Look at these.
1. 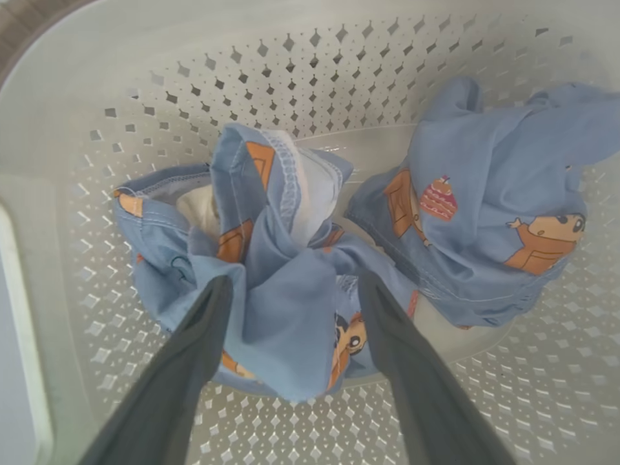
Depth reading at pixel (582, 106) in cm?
13

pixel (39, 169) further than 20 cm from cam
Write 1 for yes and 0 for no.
0

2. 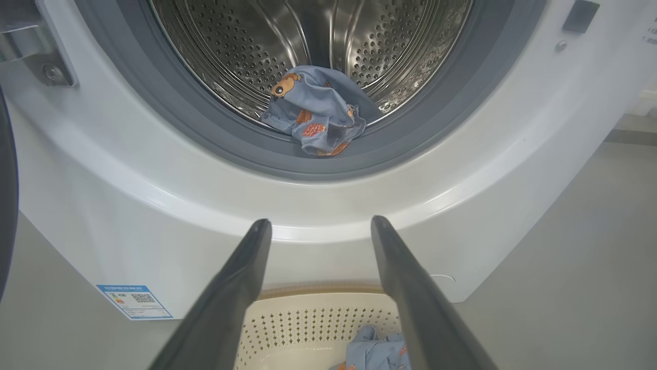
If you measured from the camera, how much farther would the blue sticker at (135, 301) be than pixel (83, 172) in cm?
14

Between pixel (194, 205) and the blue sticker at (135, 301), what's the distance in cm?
21

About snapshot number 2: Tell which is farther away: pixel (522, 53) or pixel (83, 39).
pixel (522, 53)

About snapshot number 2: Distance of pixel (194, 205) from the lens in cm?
25

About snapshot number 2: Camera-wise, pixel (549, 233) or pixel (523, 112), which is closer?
pixel (523, 112)

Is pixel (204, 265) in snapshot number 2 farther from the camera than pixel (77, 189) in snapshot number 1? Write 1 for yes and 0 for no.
1

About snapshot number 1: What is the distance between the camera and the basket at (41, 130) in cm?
11

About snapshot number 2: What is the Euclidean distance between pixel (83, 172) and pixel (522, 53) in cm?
37

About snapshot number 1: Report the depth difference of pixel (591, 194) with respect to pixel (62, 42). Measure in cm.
5

